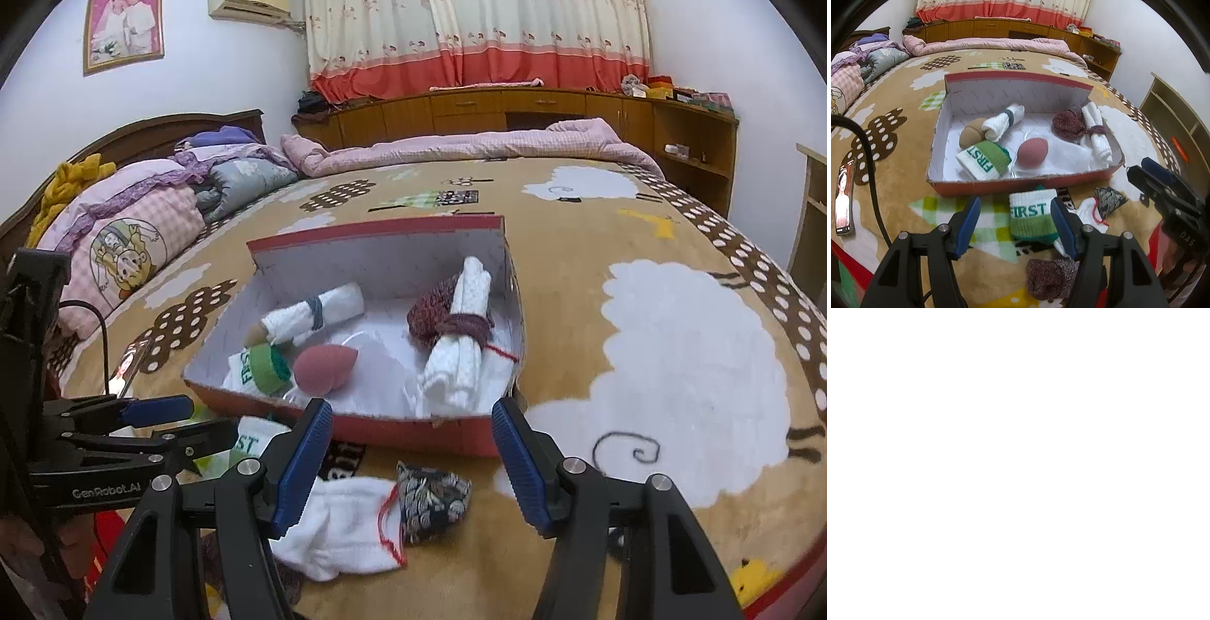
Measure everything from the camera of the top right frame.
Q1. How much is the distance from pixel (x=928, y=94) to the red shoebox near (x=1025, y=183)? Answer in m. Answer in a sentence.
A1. Measured point to point, pixel (x=928, y=94) and the red shoebox near (x=1025, y=183) are 0.386 metres apart.

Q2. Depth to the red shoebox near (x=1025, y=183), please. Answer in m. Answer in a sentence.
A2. The estimated depth of the red shoebox near (x=1025, y=183) from the camera is 0.158 metres.

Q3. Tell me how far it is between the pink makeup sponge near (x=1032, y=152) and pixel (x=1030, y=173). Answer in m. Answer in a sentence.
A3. The actual distance between the pink makeup sponge near (x=1032, y=152) and pixel (x=1030, y=173) is close to 0.033 metres.

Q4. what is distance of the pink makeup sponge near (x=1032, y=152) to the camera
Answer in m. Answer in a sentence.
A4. The camera's distance to the pink makeup sponge near (x=1032, y=152) comes out to 0.188 metres.

